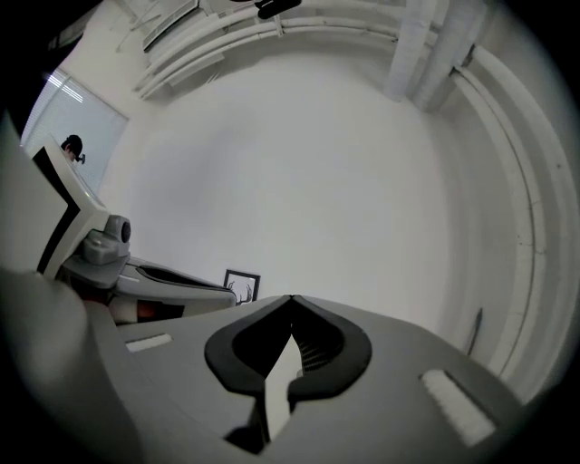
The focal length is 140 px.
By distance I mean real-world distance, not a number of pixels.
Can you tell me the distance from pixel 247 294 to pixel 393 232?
0.62m

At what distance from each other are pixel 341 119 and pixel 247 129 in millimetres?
494

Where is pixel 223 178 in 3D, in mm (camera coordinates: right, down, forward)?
(-331, -243, 610)

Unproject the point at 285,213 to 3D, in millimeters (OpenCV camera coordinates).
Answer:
(-24, -60, 541)

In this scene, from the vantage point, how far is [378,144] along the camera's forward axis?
0.52 metres

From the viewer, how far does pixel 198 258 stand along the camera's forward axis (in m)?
0.57

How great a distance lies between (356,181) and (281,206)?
0.32 m

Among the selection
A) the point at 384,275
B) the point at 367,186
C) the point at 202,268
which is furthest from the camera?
the point at 202,268

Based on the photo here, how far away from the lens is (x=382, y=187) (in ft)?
1.61

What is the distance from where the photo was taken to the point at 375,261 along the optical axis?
1.508 feet

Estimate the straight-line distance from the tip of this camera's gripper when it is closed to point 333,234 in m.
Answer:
0.43

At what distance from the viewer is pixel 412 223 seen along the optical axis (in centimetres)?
45.1

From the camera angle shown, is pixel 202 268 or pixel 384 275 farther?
pixel 202 268

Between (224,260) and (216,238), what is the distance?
10.6 centimetres

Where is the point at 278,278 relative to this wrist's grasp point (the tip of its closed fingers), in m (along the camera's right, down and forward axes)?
(-0.041, 0.140, 0.401)

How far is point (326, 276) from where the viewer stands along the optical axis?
48.2cm

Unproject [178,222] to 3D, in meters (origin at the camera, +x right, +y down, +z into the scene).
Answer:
(-0.607, -0.033, 0.622)

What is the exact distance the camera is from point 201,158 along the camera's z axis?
25.97 inches

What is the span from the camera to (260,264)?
52.7 cm

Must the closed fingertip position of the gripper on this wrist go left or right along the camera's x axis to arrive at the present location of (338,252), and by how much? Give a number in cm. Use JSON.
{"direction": "right", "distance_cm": 18.2}

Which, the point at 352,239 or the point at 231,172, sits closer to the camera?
the point at 352,239

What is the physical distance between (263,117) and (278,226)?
0.63m

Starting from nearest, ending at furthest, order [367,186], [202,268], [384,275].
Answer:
[384,275]
[367,186]
[202,268]

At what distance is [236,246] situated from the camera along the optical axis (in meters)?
0.55

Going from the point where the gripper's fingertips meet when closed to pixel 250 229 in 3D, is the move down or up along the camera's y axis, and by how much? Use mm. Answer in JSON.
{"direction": "up", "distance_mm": 48}

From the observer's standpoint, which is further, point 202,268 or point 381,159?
point 202,268

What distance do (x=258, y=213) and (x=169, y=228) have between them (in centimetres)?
55.9
